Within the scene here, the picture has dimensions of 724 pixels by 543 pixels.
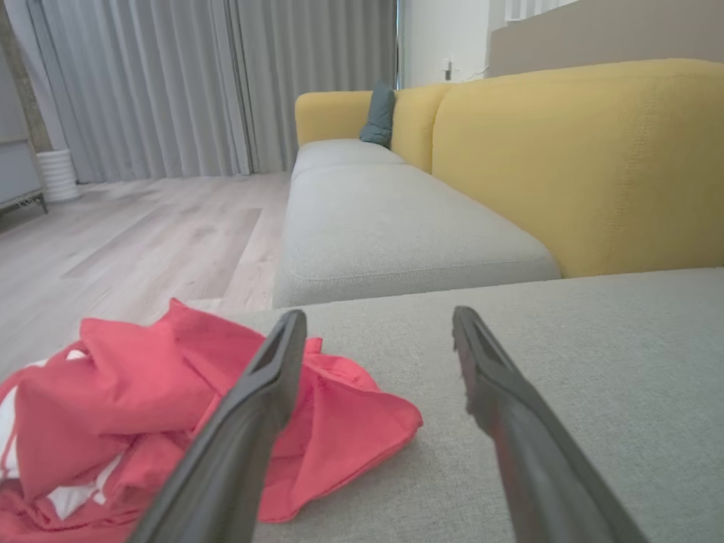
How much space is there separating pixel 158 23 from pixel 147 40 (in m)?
0.172

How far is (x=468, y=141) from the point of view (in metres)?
1.226

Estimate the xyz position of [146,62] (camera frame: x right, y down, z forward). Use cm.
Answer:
(-184.0, -179.2, 322.5)

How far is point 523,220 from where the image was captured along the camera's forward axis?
90.5 centimetres

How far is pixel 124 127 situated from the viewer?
339.3 cm

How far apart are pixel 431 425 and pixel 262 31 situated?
3.817 metres

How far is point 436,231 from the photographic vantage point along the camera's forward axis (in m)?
0.759

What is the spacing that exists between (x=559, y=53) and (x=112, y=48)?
3574 mm

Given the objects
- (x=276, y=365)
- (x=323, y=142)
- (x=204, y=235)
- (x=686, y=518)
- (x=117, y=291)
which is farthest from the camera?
(x=323, y=142)

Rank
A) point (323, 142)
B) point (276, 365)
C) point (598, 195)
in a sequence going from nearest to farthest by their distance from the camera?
point (276, 365), point (598, 195), point (323, 142)

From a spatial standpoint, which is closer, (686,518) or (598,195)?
(686,518)

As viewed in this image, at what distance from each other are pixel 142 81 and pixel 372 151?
8.353ft

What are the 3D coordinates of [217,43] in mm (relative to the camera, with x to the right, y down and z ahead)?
(-1232, -1952, 3228)

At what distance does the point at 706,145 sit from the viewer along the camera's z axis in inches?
22.43

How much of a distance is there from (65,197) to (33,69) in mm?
1140

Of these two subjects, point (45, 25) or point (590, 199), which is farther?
point (45, 25)

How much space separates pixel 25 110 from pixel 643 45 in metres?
3.629

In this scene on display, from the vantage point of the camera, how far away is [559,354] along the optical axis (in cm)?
34.6

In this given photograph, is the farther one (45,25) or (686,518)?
(45,25)

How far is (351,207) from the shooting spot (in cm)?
93.5

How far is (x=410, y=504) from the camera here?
228 mm

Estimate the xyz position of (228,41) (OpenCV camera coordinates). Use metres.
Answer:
(-1.145, -1.969, 3.234)

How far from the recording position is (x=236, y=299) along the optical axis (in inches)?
50.77
